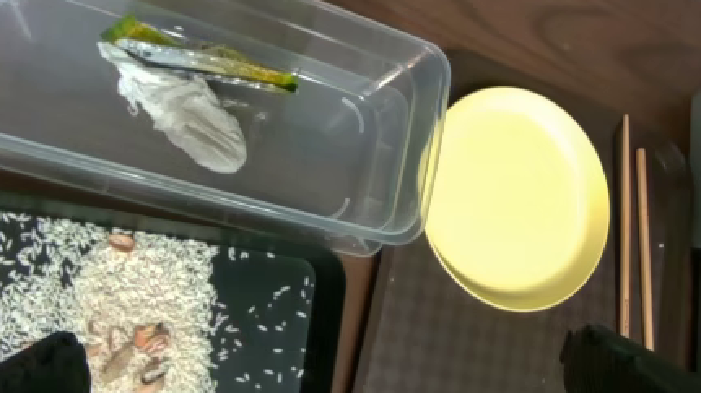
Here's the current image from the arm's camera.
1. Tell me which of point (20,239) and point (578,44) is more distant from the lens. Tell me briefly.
Point (578,44), it's more distant.
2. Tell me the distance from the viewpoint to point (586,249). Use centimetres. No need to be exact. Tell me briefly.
Roughly 47 cm from the viewpoint.
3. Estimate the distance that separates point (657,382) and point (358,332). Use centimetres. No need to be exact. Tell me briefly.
Roughly 34 cm in a straight line.
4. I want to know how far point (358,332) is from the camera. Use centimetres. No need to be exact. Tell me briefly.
It's about 40 cm away.
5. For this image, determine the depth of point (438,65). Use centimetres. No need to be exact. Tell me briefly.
It's 34 cm away.
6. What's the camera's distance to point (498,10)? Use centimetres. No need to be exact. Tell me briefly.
Estimated at 49 cm.
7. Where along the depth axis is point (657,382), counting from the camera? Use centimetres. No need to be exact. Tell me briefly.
The camera is 7 cm from point (657,382).
